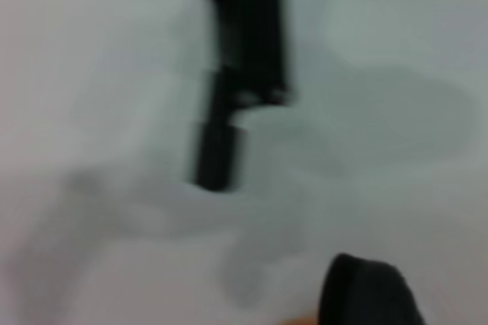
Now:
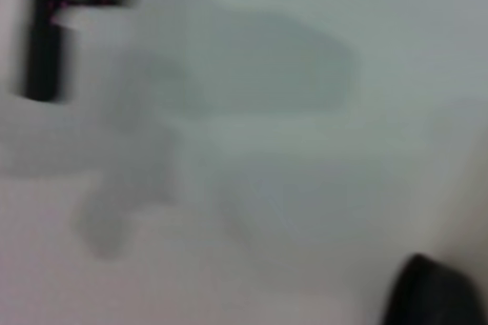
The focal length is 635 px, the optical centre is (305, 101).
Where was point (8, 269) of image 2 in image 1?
[211, 319]
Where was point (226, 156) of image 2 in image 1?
[381, 201]
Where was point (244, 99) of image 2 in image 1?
[389, 144]
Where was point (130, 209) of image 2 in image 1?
[305, 257]
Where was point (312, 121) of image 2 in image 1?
[456, 161]
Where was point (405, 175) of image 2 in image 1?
out of view
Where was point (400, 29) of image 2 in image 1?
out of view
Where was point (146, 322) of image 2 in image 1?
out of view
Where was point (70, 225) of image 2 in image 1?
[256, 275]
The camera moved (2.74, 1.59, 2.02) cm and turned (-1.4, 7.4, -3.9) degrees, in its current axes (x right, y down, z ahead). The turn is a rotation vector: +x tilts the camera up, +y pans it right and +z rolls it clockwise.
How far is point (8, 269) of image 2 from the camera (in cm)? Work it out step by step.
Match in image 1: (211, 319)
Lens distortion: small
Without the rotation = (211, 319) rotated by (1.4, -7.4, 3.9) degrees = (112, 298)
Shift in x = 112 - 8 = 104 px
Pixels from centre = 112 - 305 = -193 px
Depth = (focal length · move right - pixels from centre · move ahead) / shift = (635 · 2.74 - (-193) · 2.02) / 104 = (1739.9 - (-389.86)) / 104 = 2129.76 / 104 = 20.5 cm
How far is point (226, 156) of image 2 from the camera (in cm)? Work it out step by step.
Match in image 1: (381, 201)
Lens distortion: small
Without the rotation = (381, 201) rotated by (1.4, -7.4, 3.9) degrees = (292, 187)
Shift in x = 292 - 226 = 66 px
Pixels from centre = 292 - 305 = -13 px
Depth = (focal length · move right - pixels from centre · move ahead) / shift = (635 · 2.74 - (-13) · 2.02) / 66 = (1739.9 - (-26.26)) / 66 = 1766.16 / 66 = 26.8 cm
